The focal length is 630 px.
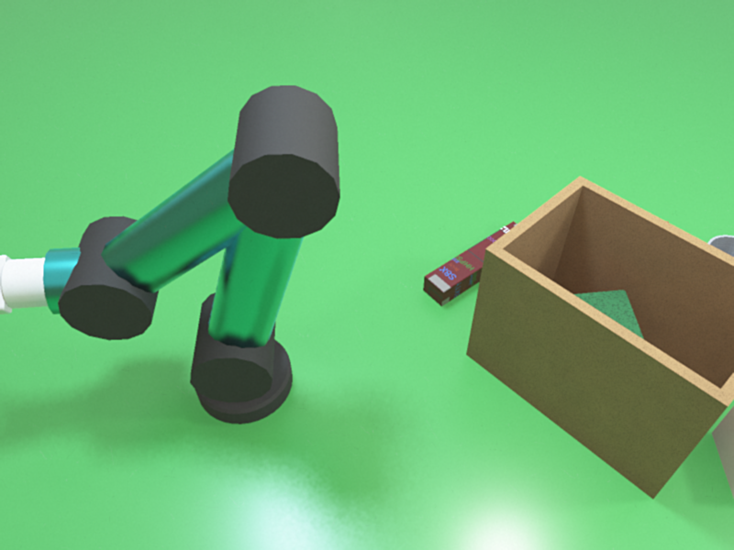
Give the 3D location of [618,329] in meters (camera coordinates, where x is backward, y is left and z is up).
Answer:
(-0.671, -0.270, -0.058)

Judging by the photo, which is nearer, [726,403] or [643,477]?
[726,403]

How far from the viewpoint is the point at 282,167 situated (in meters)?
0.544

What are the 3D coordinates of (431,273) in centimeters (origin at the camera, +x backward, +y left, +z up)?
(-97.8, -10.1, 0.2)

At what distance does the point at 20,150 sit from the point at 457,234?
35.05 inches

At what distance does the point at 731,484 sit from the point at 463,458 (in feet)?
1.078

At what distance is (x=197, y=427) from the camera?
84.1cm

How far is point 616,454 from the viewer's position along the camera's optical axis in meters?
0.777

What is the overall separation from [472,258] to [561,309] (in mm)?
300

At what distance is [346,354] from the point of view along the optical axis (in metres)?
0.920

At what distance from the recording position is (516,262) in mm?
739

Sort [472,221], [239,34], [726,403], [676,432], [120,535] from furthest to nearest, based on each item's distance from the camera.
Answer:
[239,34], [472,221], [120,535], [676,432], [726,403]

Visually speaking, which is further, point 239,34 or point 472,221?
point 239,34

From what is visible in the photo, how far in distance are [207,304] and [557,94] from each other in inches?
37.61

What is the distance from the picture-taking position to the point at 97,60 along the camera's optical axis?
59.15 inches

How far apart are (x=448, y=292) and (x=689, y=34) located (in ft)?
3.643

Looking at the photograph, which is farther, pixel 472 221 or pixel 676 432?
pixel 472 221

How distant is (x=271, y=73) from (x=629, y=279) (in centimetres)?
96.0

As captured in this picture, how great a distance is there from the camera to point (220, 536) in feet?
2.438

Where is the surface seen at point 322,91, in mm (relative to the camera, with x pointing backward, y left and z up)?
(-1404, 100, 412)

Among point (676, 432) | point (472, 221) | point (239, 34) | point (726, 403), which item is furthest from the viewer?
point (239, 34)

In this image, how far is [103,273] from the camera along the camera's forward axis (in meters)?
0.691

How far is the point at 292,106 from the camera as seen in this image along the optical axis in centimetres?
58.3
